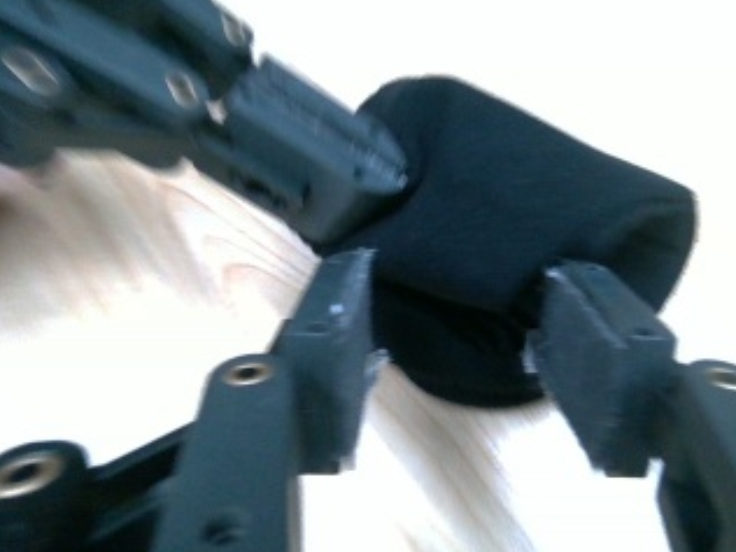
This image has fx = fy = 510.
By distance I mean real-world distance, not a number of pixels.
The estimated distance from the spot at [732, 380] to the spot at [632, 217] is 41 mm.
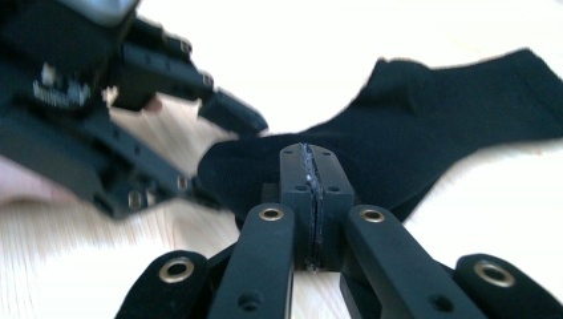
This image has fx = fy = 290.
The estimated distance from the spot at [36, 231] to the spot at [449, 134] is 262 mm.
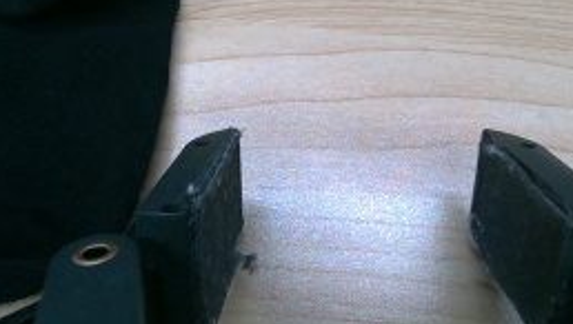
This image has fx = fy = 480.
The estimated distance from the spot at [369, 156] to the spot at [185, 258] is 58 mm.
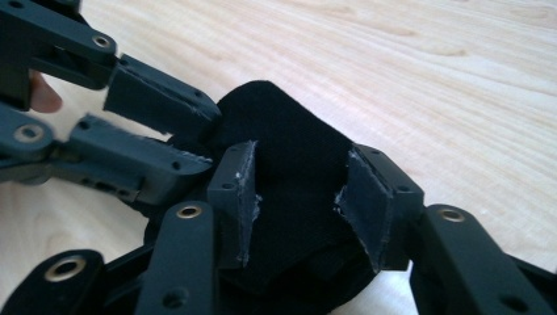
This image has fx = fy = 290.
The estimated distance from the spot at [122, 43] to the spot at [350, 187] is 198 mm.
